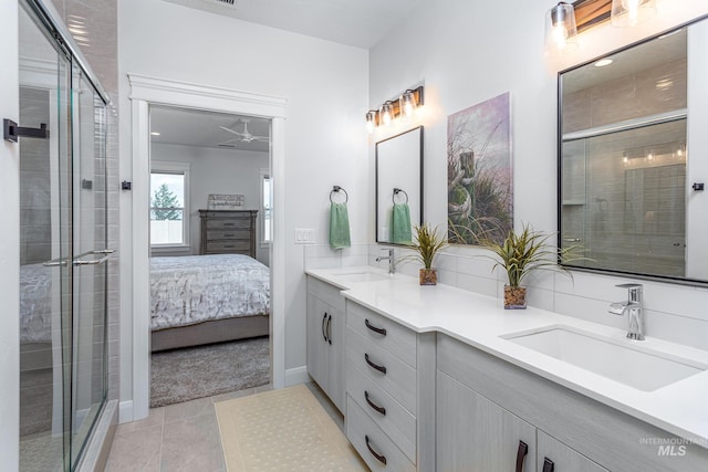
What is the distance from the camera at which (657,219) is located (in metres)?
1.20

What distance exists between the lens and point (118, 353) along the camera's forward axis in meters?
2.34

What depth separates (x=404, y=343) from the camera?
4.75ft

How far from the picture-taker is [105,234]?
2.27 meters

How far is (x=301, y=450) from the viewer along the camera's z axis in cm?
200

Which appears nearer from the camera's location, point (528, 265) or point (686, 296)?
point (686, 296)

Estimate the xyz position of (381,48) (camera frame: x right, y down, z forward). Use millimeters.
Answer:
(216, -1502, 2883)

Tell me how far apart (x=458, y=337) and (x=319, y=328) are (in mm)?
1510

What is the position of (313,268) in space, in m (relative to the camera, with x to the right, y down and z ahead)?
(-0.32, 0.26, 2.88)

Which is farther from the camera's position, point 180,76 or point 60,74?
point 180,76

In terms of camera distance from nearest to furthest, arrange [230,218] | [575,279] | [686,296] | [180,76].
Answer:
1. [686,296]
2. [575,279]
3. [180,76]
4. [230,218]

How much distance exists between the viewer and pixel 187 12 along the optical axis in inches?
96.7

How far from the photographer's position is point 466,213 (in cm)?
202

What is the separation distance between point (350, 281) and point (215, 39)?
1951 mm

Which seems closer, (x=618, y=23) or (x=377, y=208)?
(x=618, y=23)

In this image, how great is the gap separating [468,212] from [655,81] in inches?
38.1

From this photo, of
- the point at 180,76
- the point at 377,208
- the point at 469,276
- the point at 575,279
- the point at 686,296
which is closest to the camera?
the point at 686,296

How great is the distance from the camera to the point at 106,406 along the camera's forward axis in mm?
2236

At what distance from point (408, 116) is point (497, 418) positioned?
6.47 ft

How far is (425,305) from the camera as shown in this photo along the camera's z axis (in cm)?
167

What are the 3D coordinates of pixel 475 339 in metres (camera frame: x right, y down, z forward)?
(0.40, 0.34, 1.18)

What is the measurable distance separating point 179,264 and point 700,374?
4409 millimetres

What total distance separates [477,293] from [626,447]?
1.18 meters
